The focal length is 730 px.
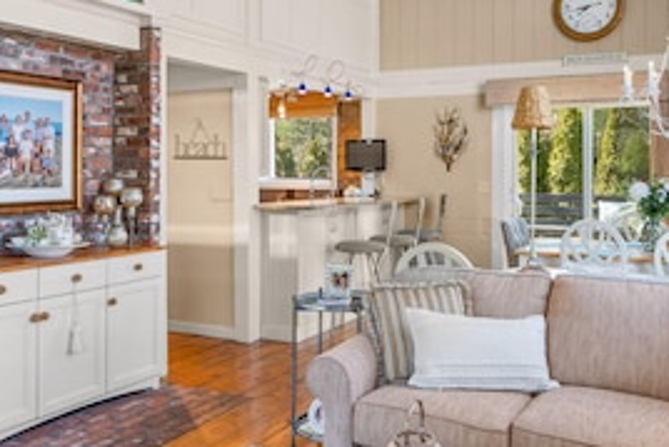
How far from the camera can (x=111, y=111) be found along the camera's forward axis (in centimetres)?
483

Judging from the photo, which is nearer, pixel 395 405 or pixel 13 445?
pixel 395 405

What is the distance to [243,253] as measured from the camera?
575cm

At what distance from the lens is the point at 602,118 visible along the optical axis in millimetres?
6796

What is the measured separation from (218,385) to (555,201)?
3988 millimetres

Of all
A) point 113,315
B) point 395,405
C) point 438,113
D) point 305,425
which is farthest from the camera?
point 438,113

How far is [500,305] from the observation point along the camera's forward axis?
10.6 feet

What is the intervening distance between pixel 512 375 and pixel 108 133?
316 centimetres

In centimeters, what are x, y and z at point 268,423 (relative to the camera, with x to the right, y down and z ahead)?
(-35, 108, 404)

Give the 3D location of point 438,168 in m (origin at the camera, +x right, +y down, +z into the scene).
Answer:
(1.08, -0.58, 7.48)

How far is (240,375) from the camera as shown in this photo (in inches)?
194

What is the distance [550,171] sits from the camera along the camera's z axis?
7081mm

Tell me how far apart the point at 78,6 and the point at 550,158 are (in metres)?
4.66

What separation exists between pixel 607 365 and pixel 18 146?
11.0 feet

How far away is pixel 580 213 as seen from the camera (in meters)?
6.95

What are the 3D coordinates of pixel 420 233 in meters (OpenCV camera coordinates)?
(0.85, 0.09, 7.10)

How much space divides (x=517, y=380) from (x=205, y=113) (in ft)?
12.2

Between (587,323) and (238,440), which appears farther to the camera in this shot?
(238,440)

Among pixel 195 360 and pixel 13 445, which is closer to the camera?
pixel 13 445

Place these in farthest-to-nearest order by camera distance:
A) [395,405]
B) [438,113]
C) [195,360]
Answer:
[438,113], [195,360], [395,405]

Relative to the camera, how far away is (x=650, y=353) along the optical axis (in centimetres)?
288

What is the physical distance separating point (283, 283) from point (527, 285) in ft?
9.65

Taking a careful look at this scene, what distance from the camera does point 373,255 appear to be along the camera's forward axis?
6511 millimetres
